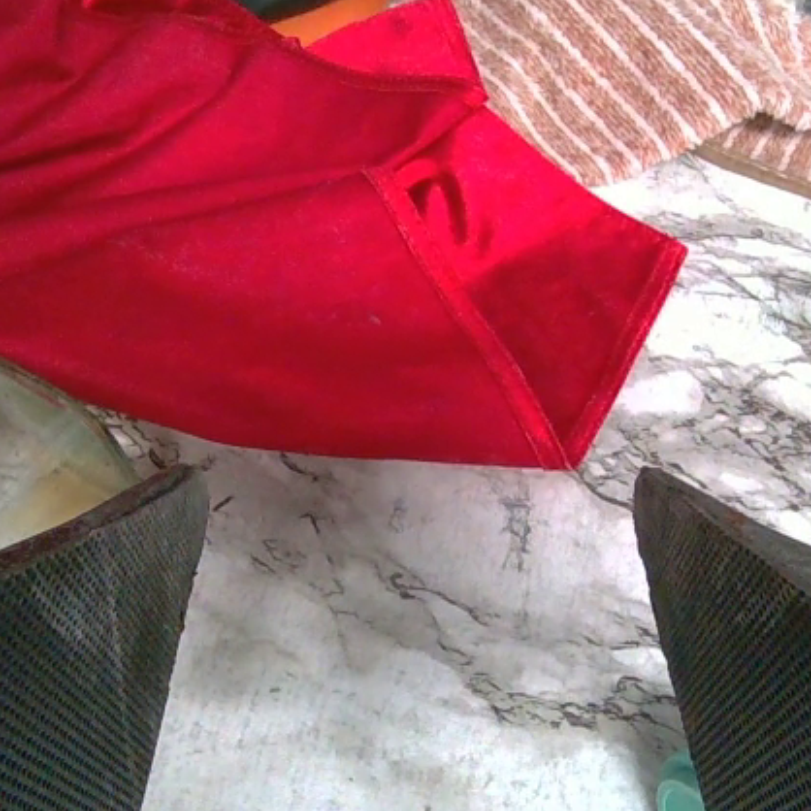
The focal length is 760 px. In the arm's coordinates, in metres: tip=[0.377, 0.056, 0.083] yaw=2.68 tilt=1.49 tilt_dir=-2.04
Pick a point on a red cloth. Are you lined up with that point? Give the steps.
Red cloth: pixel (241, 237)
Where the gripper would land if lowered vertically: (387, 615)
Offset right in the image ~ -0.046 m
Offset up in the image ~ 0.095 m
Image right, in the arm's axes = (cos(yaw), sin(yaw)) = (cos(2.68), sin(2.68)) = (-0.895, 0.445)
Image up, in the arm's axes = (-sin(yaw), cos(yaw)) = (-0.445, -0.895)
Move = offset right * image right + offset up * image up = -0.046 * (-0.895, 0.445) + 0.095 * (-0.445, -0.895) = (-0.001, -0.105) m
New position = tip + move = (0.377, 0.056) + (-0.001, -0.105) = (0.376, -0.049) m
Distance to move = sqrt((-0.001)**2 + (-0.105)**2) = 0.105 m
Lined up (within 0.02 m)? 0.105 >= 0.02, so no
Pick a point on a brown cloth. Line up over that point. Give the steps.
Brown cloth: pixel (621, 53)
Where the gripper would land if lowered vertically: (387, 615)
Offset right in the image ~ 0.089 m
Offset up in the image ~ 0.219 m
Image right, in the arm's axes = (cos(yaw), sin(yaw)) = (cos(2.68), sin(2.68)) = (-0.895, 0.445)
Image up, in the arm's axes = (-sin(yaw), cos(yaw)) = (-0.445, -0.895)
Move = offset right * image right + offset up * image up = 0.089 * (-0.895, 0.445) + 0.219 * (-0.445, -0.895) = (-0.177, -0.156) m
New position = tip + move = (0.377, 0.056) + (-0.177, -0.156) = (0.200, -0.100) m
Distance to move = sqrt((-0.177)**2 + (-0.156)**2) = 0.236 m
Lined up to begin with (within 0.02 m)? 0.236 >= 0.02, so no
